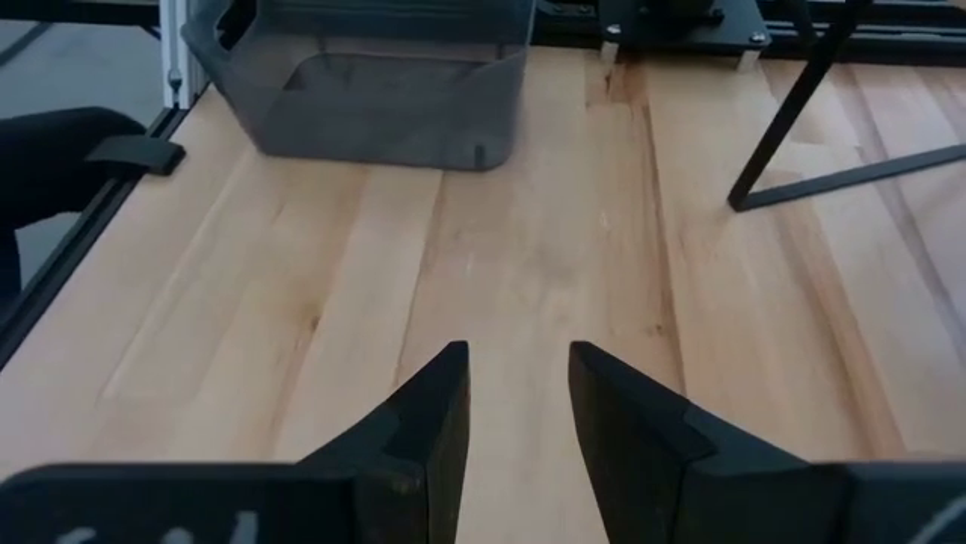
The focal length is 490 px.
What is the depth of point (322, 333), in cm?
25.1
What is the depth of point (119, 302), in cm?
26.3
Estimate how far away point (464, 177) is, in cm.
31.4
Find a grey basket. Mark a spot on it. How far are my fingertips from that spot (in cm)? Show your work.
Where the fingertips would meet: pixel (527, 357), depth ≈ 10.9 cm
Grey basket: pixel (417, 108), depth ≈ 28.3 cm
Forward = object depth − fingertip depth = 28.3 − 10.9 = 17.4 cm
Right of the fingertips ≈ -4.7 cm
Down from the fingertips ≈ -11.5 cm
Distance = √(forward² + right² + down²) = √(17.4² + (-4.7)² + (-11.5)²) = 21.4 cm
